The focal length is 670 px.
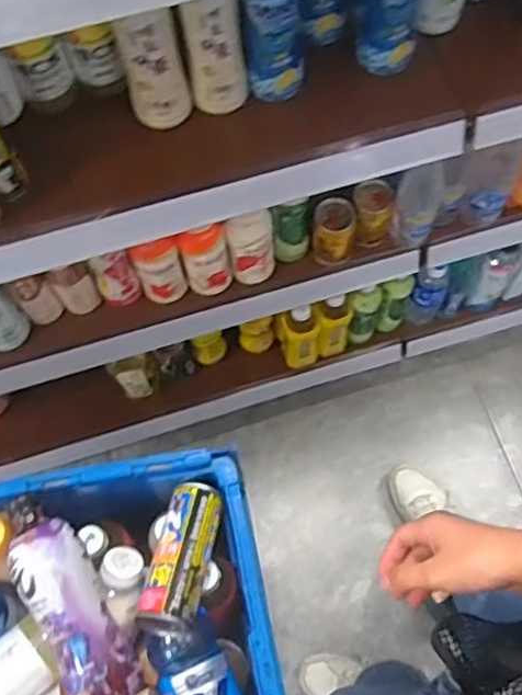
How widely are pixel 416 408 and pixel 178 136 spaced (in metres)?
0.821

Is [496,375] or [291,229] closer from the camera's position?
[291,229]

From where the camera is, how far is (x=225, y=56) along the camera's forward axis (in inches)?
28.03

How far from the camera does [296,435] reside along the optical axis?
1.387 m

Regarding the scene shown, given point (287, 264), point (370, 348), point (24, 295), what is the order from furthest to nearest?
point (370, 348) > point (287, 264) > point (24, 295)

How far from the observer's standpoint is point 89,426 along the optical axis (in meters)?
1.333

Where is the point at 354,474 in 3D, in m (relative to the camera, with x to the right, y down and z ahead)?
(0.189, 0.256, 1.345)

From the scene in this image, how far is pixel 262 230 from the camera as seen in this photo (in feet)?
3.022

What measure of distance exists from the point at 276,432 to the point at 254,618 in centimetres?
79.6

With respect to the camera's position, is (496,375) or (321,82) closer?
(321,82)

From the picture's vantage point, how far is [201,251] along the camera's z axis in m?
0.912

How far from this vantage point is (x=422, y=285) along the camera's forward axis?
1.162m

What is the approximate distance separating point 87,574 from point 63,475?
0.099 metres

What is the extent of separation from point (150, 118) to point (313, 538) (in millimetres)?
883

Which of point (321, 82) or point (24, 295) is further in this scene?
point (24, 295)

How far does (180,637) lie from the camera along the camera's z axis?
62.9cm

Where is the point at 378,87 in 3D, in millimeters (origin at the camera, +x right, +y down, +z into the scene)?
(146, -322, 834)

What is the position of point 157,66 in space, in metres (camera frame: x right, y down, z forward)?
(-0.107, -0.290, 0.698)

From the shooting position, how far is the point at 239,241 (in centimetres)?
92.4

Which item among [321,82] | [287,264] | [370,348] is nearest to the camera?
[321,82]

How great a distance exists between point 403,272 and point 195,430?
1.845 feet

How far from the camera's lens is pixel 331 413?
139.8cm

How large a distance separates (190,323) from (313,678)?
0.665m
